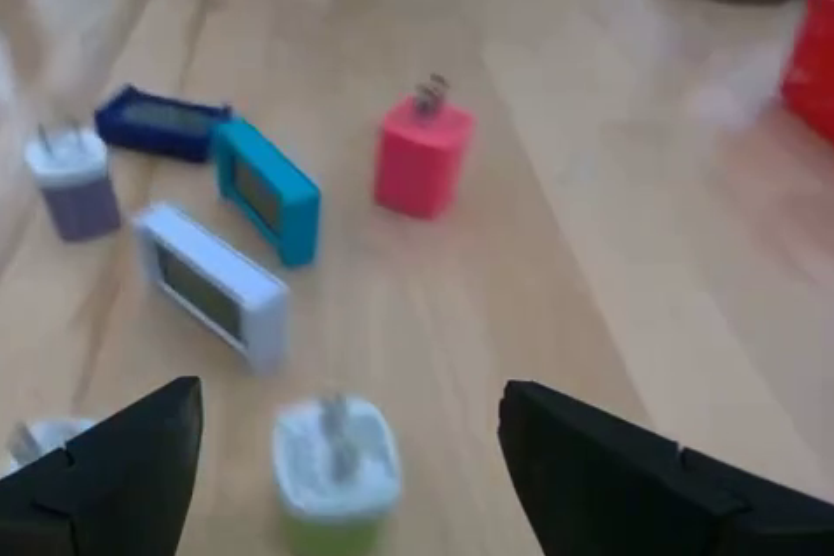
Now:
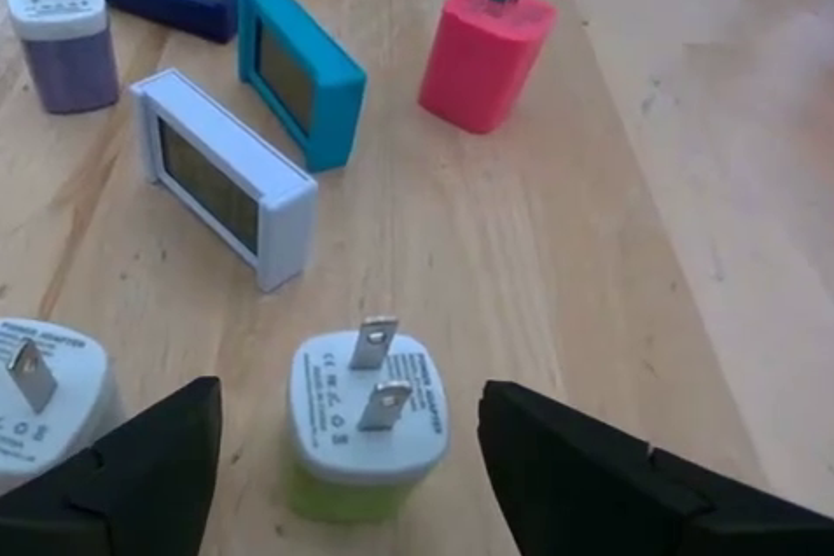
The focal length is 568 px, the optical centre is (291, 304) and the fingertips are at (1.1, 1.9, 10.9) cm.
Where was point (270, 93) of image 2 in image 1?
[246, 205]
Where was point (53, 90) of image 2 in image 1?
[67, 223]
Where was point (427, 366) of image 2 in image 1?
[380, 424]
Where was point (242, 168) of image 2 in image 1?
[225, 279]
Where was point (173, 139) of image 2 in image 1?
[169, 258]
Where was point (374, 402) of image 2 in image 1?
[340, 455]
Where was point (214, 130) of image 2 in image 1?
[200, 249]
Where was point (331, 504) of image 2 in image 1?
[316, 544]
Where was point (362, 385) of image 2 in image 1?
[331, 444]
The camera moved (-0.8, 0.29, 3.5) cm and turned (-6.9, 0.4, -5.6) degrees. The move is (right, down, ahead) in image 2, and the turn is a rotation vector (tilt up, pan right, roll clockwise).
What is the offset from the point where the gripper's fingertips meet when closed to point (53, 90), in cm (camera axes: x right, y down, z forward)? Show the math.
Same point in image 1: (67, 223)
Lens distortion: small
Without the rotation = (67, 223) rotated by (6.9, -0.4, 5.6) degrees = (69, 129)
Shift in y = 129 - 90 = 39 px
Pixels from centre = 129 - 304 = -175 px
Depth = (focal length × move down - pixels from centre × move ahead) / shift = (568 × 0.29 - (-175) × 3.5) / 39 = (164.72 - (-612.5)) / 39 = 777.22 / 39 = 19.9 cm
Right of the camera = (x - centre x) × depth / focal length = (53 - 291) × 19.9 / 568 = -8.3 cm
Down from the camera = (y - centre y) × depth / focal length = (90 - 304) × 19.9 / 568 = -7.5 cm
Offset = (right, down, depth) - fingertips = (-8.3, -7.5, 19.9) - (1.1, 1.9, 10.9) = (-9.4, -9.4, 9.0) cm
Between the fingers? no
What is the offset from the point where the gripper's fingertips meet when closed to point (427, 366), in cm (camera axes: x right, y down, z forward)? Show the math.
Same point in image 1: (380, 424)
Lens distortion: small
Without the rotation = (380, 424) rotated by (6.9, -0.4, 5.6) degrees = (366, 362)
Shift in x = 366 - 427 = -61 px
Pixels from centre = 366 - 291 = 75 px
Depth = (focal length × move right - pixels from centre × move ahead) / shift = (568 × (-0.8) - 75 × 3.5) / (-61) = (-454.4 - 262.5) / (-61) = -716.9 / (-61) = 11.8 cm
Right of the camera = (x - centre x) × depth / focal length = (427 - 291) × 11.8 / 568 = 2.8 cm
Down from the camera = (y - centre y) × depth / focal length = (366 - 304) × 11.8 / 568 = 1.3 cm
Offset = (right, down, depth) - fingertips = (2.8, 1.3, 11.8) - (1.1, 1.9, 10.9) = (1.7, -0.6, 0.9) cm
Between the fingers? maybe
